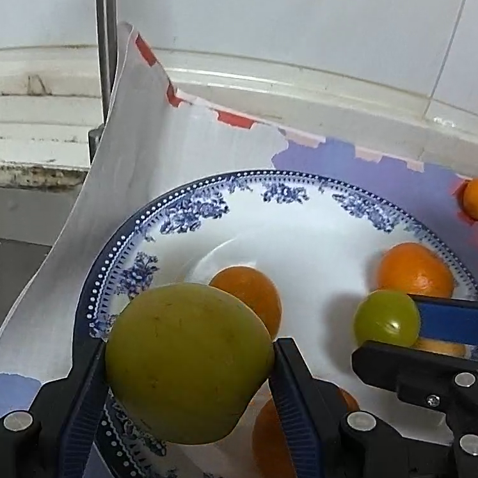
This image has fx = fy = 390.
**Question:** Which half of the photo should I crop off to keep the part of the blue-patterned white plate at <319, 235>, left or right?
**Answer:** Left

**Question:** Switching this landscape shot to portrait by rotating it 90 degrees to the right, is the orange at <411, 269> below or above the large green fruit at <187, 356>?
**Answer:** Below

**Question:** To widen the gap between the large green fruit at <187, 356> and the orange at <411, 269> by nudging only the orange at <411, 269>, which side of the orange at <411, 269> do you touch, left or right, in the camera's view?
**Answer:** Left

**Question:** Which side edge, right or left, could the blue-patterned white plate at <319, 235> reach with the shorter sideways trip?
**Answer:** Right

